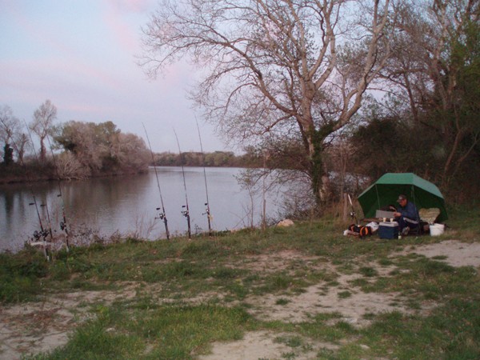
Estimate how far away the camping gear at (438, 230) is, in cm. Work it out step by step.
Edge pixels: (429, 230), (444, 230)
Real size: about 35.1 cm
Size in pixels = 444 - 429 = 15 px
Focal length: about 420 px
Distance from the camera = focal length * real size / size in pixels = 420 * 35.1 / 15 = 982.8 cm
